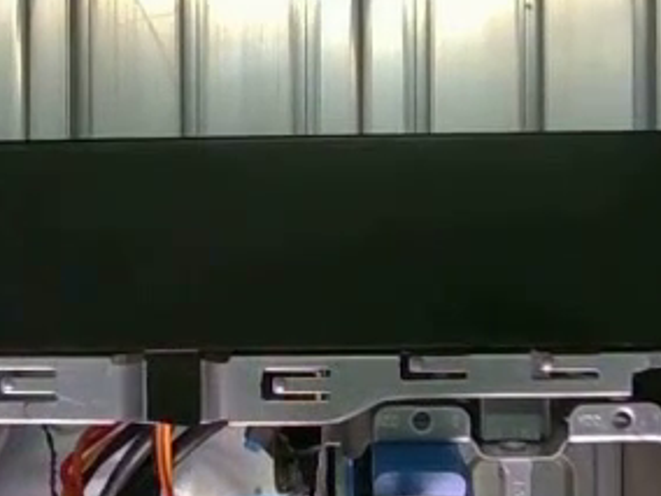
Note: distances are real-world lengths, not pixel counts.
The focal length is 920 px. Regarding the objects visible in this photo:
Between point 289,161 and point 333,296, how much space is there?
0.024m

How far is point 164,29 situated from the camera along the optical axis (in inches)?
12.88

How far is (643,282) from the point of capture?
15.2 cm

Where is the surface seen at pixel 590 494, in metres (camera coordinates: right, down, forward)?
(0.091, 0.086, 0.323)

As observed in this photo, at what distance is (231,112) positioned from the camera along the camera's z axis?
0.327 m

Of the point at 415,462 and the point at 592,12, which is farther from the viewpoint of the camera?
the point at 592,12

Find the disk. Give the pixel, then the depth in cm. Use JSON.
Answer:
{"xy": [415, 476], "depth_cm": 16.5}

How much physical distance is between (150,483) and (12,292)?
0.383ft

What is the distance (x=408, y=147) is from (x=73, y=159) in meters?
0.056

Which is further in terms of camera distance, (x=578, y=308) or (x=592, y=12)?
(x=592, y=12)

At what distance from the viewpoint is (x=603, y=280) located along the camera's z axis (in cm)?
15.2

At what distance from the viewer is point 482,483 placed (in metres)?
0.177

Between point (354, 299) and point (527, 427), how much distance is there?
0.043 m

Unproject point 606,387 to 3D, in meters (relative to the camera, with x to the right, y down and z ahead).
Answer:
(0.047, 0.024, 0.158)

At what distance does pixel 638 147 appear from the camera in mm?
152

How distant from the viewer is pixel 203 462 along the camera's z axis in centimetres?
32.3

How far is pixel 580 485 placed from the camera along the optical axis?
0.323 meters
